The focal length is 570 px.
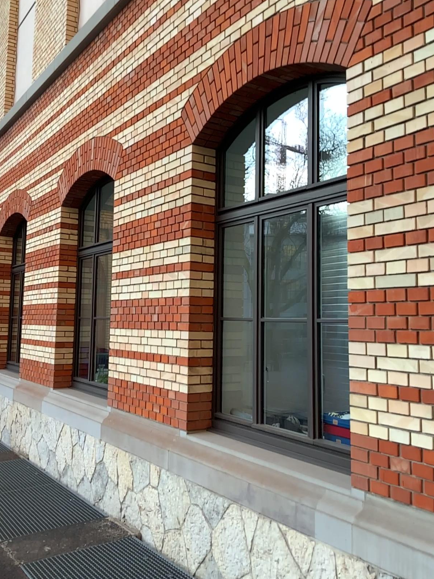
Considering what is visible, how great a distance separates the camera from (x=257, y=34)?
13.3 ft

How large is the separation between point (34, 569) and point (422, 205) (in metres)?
3.61

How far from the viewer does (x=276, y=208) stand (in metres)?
4.22

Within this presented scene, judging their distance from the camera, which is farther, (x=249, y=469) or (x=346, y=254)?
(x=249, y=469)

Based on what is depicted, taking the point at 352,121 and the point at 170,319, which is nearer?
the point at 352,121

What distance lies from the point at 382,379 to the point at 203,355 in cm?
195

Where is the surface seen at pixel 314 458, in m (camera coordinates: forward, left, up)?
(3.71, -0.61, -1.07)

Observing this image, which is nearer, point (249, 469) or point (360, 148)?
point (360, 148)

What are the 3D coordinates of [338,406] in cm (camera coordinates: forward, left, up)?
(388, -81, -78)

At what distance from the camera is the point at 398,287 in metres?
2.93

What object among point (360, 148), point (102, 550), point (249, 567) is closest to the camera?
point (360, 148)

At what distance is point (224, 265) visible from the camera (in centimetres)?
493

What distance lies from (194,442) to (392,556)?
74.7 inches

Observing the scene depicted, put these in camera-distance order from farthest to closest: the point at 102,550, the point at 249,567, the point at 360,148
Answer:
the point at 102,550 → the point at 249,567 → the point at 360,148

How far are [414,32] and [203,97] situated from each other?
204 cm

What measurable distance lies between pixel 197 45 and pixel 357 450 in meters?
3.41

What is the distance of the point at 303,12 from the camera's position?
3647 mm

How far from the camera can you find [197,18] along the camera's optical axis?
15.5 feet

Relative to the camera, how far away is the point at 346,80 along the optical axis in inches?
133

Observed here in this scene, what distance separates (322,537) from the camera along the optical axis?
318cm

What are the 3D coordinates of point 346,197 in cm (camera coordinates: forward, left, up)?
(325, -73, 52)

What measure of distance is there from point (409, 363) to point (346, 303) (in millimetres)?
496

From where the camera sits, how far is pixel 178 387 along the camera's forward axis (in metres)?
4.79
